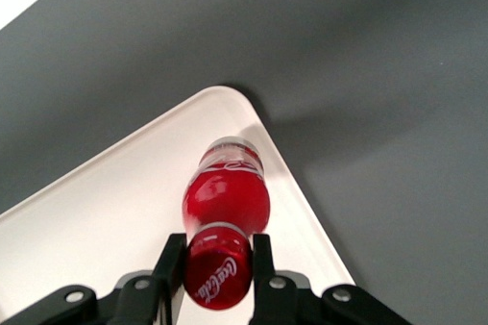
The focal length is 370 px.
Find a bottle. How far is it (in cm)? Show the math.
Pixel: (226, 204)
Endpoints: (184, 223), (266, 223)
Span in pixels = 266 - 184 = 82 px
Real span: about 4.1 cm
Distance = focal length * real span / span in pixels = 370 * 4.1 / 82 = 18.5 cm
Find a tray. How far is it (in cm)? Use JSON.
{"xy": [95, 227], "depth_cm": 36.7}
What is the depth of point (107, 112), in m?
0.352
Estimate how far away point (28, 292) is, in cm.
38.6
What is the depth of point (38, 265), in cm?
38.0
